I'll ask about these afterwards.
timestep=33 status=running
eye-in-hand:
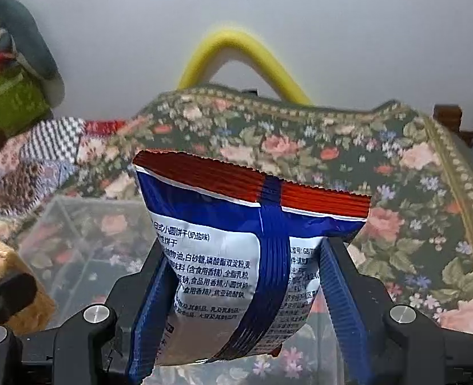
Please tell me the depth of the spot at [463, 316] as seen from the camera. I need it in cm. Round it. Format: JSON {"answer_cm": 24}
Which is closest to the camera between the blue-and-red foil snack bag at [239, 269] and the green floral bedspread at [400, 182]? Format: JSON {"answer": "blue-and-red foil snack bag"}
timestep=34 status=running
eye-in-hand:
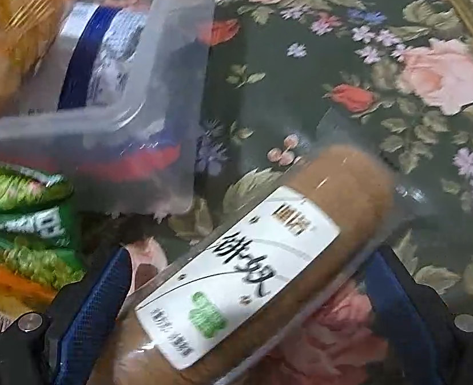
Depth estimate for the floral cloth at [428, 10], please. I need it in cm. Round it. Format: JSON {"answer_cm": 18}
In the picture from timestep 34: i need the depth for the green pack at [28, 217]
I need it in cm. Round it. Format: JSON {"answer_cm": 10}
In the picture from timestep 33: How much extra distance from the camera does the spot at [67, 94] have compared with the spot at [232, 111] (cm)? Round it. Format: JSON {"answer_cm": 98}
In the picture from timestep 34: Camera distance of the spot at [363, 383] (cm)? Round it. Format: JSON {"answer_cm": 10}
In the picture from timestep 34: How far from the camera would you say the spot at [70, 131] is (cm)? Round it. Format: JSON {"answer_cm": 8}
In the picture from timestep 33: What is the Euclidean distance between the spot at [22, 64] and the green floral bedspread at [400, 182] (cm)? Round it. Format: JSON {"answer_cm": 166}
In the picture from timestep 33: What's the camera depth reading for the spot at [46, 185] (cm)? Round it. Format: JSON {"answer_cm": 87}
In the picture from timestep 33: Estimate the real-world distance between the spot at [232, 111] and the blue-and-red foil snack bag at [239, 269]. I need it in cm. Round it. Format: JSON {"answer_cm": 53}
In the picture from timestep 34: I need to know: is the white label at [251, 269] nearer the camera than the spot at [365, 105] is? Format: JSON {"answer": true}
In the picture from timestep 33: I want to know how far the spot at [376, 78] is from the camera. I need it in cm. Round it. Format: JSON {"answer_cm": 129}
